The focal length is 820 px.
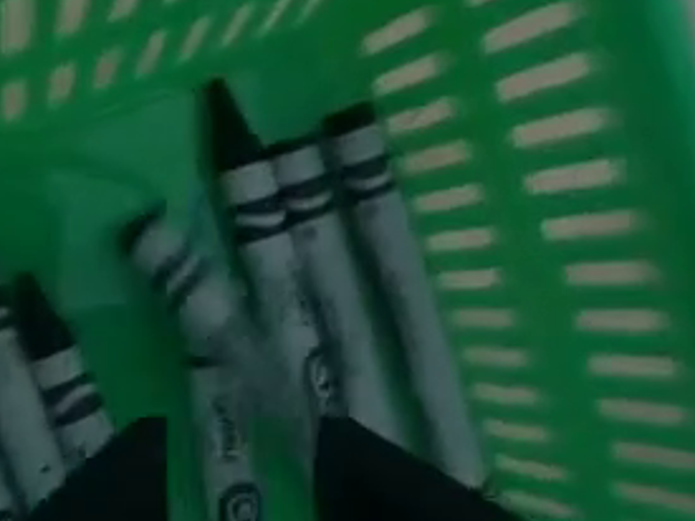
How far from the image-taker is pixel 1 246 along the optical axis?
0.390 ft

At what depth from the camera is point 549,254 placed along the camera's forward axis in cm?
12.8

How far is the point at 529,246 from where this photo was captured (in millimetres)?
130

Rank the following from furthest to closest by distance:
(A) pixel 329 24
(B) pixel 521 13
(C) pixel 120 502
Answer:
(A) pixel 329 24 > (B) pixel 521 13 > (C) pixel 120 502

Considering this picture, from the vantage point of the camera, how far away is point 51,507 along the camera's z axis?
0.233 feet

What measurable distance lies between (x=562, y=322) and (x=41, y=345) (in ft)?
0.257

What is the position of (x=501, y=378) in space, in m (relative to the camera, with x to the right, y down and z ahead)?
(0.025, 0.020, 0.146)

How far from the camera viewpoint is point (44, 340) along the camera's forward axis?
117mm

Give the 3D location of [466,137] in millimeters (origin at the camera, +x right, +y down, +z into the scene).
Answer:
(17, -18, 132)

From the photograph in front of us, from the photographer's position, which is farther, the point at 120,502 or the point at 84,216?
the point at 84,216

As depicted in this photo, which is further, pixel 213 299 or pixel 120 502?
pixel 213 299

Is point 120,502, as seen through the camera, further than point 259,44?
No

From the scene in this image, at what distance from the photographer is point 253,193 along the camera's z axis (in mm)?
132

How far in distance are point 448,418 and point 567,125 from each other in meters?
0.056

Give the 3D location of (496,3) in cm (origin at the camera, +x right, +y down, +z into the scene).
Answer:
(1.9, -3.4, 11.8)

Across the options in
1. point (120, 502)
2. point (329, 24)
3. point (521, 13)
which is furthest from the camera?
point (329, 24)

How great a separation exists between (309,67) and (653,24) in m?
0.055

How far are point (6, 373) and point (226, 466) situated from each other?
0.127 feet

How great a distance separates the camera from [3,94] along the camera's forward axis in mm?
103

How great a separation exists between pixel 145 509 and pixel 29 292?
55 mm

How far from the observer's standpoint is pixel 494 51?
122mm

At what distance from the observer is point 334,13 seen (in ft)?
0.448

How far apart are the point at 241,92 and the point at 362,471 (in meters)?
0.072
